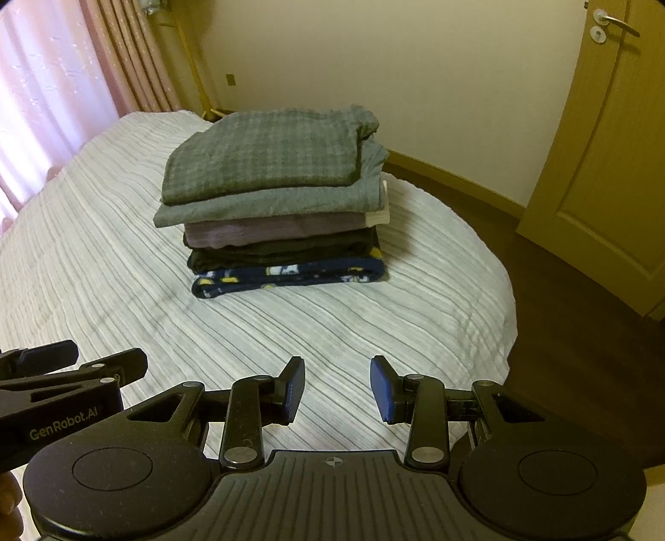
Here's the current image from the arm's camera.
viewer distance to point column 423, row 342: 38.3 centimetres
distant one of point column 218, row 513, point column 424, row 332: Point column 424, row 332
point column 193, row 65 to point column 429, row 110 dist: 140.5 centimetres
